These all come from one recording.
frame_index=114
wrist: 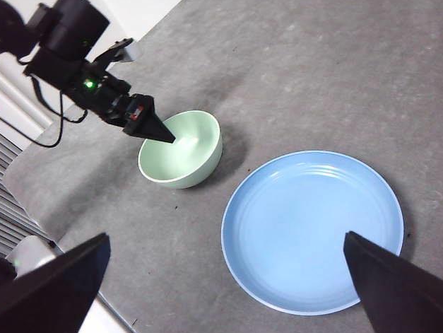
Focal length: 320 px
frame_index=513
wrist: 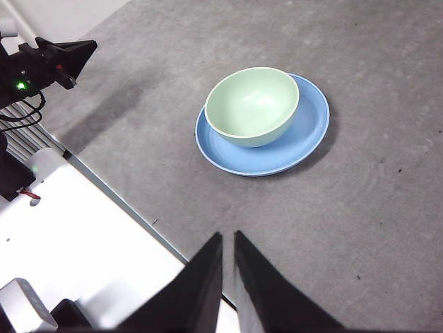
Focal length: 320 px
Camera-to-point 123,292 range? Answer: 402 mm.
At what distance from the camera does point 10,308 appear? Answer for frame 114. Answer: 75 mm.
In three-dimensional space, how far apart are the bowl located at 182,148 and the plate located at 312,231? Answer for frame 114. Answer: 263 mm.
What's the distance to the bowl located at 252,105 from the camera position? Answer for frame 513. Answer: 501 mm.
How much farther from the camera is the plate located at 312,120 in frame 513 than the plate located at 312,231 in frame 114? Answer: 96 mm.
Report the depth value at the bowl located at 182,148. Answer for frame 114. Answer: 537 mm.
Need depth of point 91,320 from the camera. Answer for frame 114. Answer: 417 mm.
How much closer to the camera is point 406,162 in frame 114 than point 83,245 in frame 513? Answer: 76 mm.
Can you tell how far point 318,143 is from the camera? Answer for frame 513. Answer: 431 mm.
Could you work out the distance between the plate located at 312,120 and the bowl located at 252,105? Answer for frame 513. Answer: 96 mm.
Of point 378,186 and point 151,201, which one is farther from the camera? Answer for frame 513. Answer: Point 151,201.
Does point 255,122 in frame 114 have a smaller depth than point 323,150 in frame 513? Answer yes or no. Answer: No.
